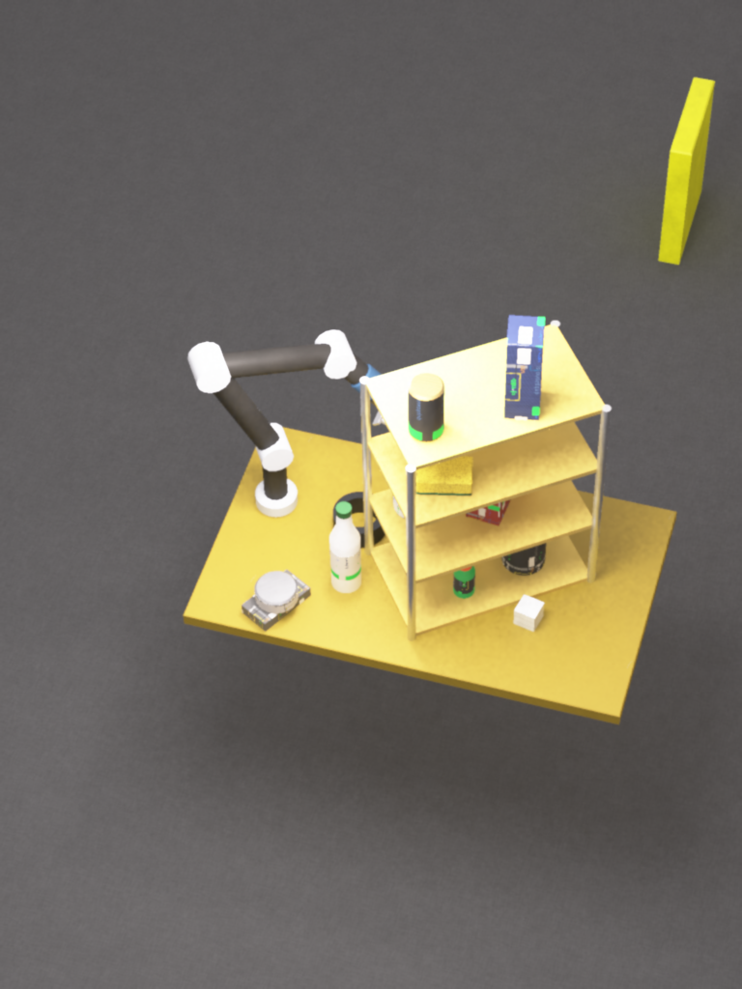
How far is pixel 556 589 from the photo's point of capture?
4.789 m

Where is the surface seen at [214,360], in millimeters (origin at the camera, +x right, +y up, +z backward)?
(-294, 252, -4555)

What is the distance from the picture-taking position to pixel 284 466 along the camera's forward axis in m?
4.815

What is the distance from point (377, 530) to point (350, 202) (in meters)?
1.821

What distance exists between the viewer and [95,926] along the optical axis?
16.615 feet

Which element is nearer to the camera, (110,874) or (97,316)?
(110,874)

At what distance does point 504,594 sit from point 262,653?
91.0 cm

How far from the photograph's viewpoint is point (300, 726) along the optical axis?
17.645ft

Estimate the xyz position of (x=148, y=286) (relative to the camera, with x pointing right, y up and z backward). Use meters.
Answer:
(-0.577, 0.540, -6.263)

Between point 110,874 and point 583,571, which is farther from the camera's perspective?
point 110,874

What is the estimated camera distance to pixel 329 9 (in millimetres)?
6966

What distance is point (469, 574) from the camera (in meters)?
4.718

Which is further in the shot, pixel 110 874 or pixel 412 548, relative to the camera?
pixel 110 874

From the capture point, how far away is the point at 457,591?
4760 mm

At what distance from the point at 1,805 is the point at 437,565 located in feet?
4.122

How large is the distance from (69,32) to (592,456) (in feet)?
9.718

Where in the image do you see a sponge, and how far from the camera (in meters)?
(446, 478), 4.482 meters

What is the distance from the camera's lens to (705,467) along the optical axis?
5.840 meters

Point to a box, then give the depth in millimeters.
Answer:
(524, 367), 4289 millimeters
